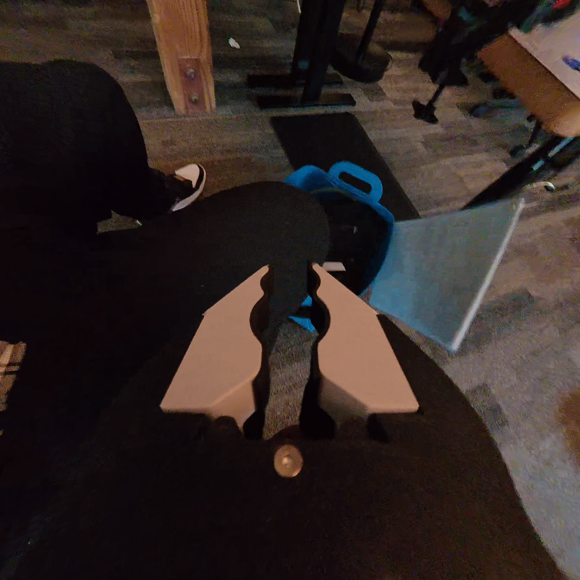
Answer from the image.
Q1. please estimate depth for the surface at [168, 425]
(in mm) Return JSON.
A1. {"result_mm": 59}

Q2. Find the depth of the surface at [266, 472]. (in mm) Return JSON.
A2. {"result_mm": 48}

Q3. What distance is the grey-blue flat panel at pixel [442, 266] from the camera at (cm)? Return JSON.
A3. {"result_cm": 56.2}

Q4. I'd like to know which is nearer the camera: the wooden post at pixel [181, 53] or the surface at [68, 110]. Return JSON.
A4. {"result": "surface at [68, 110]"}

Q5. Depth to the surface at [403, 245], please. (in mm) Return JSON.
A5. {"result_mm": 733}

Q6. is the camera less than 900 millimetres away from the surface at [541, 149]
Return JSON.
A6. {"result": true}

